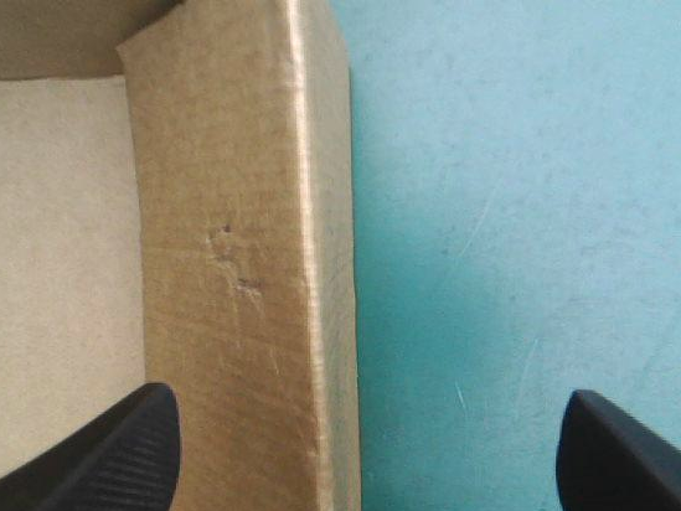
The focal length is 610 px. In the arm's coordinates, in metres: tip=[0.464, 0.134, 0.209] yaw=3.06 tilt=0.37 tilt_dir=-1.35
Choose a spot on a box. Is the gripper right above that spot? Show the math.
Box: pixel (161, 236)
Going straight down, the gripper lands at: (400, 347)
Offset right in the picture ≈ -0.071 m
Offset up in the picture ≈ 0.040 m
Picture right, in the arm's axes = (cos(yaw), sin(yaw)) = (cos(3.06), sin(3.06)) = (-0.997, 0.082)
Picture up, in the arm's axes = (-sin(yaw), cos(yaw)) = (-0.082, -0.997)
Move = offset right * picture right + offset up * picture up = -0.071 * (-0.997, 0.082) + 0.040 * (-0.082, -0.997) = (0.068, -0.046) m
New position = tip + move = (0.464, 0.134) + (0.068, -0.046) = (0.532, 0.088) m
Length of the move = sqrt(0.068^2 + (-0.046)^2) = 0.082 m
Lined up (within 0.02 m)? 0.082 >= 0.02, so no
